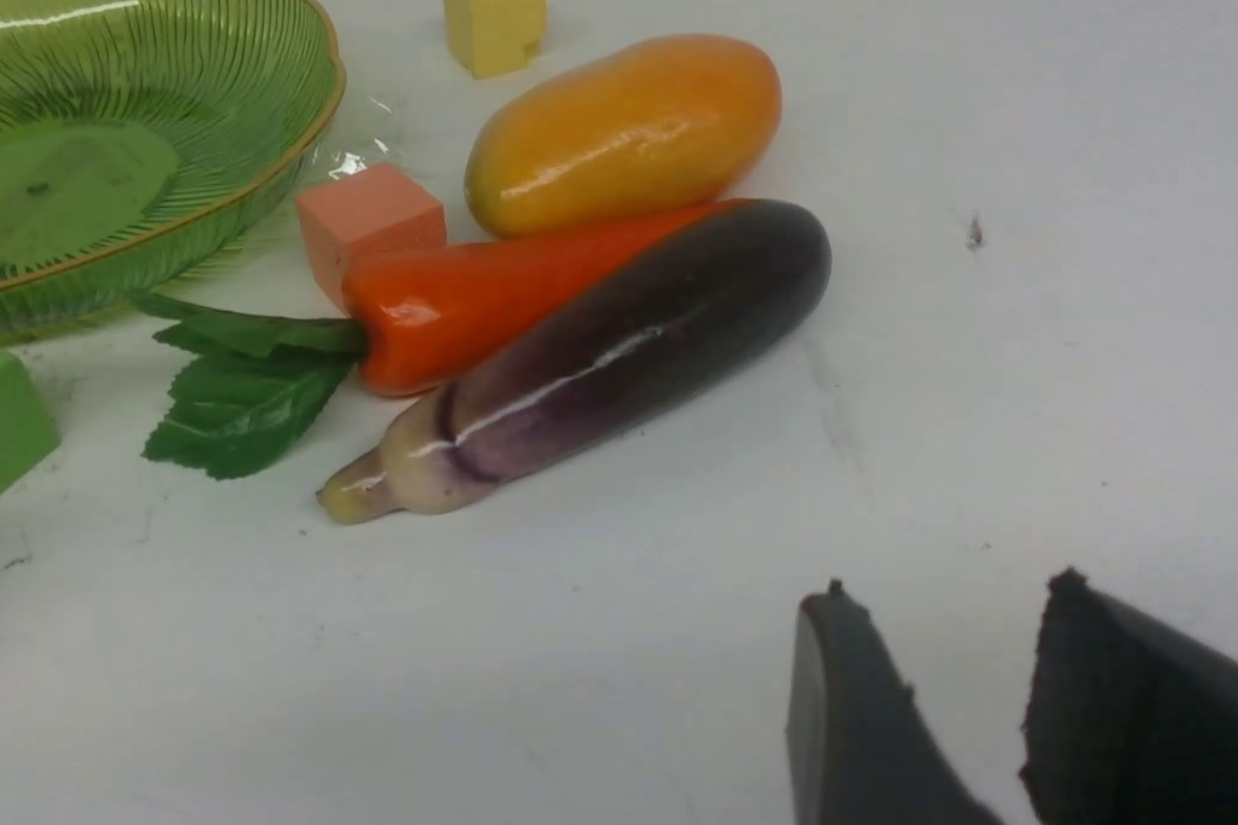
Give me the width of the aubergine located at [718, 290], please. 36 mm
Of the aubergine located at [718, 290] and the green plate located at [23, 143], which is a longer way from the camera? the green plate
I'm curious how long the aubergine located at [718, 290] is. 163 mm
